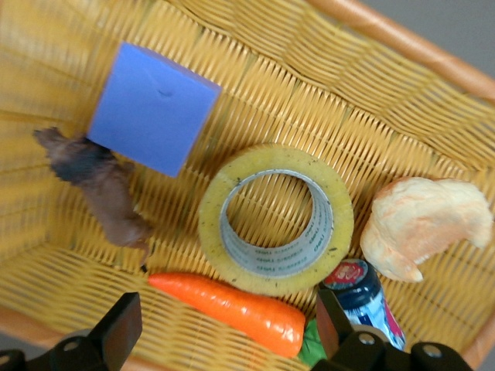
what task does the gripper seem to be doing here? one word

Picking

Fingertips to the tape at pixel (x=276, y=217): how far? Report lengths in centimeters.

about 10.1cm

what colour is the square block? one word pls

Blue

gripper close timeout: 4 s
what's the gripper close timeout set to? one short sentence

The gripper close timeout is 4 s.

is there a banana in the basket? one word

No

